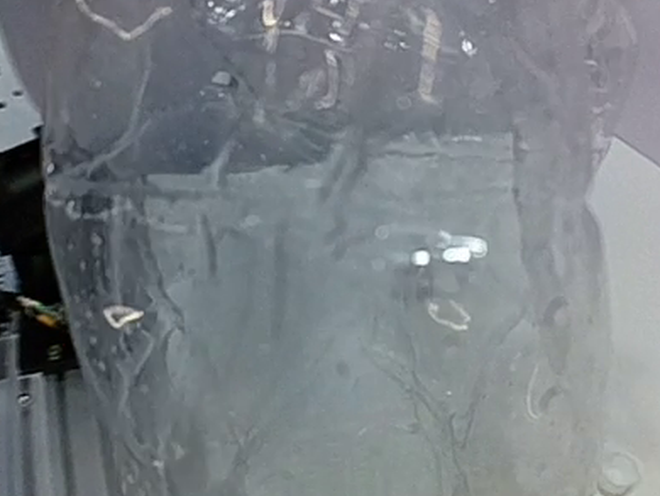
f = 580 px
Input: Estimate the camera's range to pixel (60, 344).
Output: 428 mm, roughly.
Input: How far is pixel (41, 418) away from pixel (70, 483)?
Output: About 64 mm.
Input: What depth does the camera see pixel (36, 119) at?
Output: It's 399 mm away.
Input: Depth comparison between pixel (654, 187) and pixel (41, 418): which is farther?
Output: Pixel (654, 187) sits farther back.
Input: At what distance from the camera does pixel (70, 483) appear?
Output: 345 mm from the camera.
Input: Straight-line distance, pixel (60, 344) to pixel (12, 117)?
Output: It's about 182 mm.
Input: What's the camera depth reading for pixel (12, 117)?
Output: It's roughly 388 mm from the lens.
Input: Can you tell how far pixel (598, 181) is from the camera?
Output: 678 mm or so.
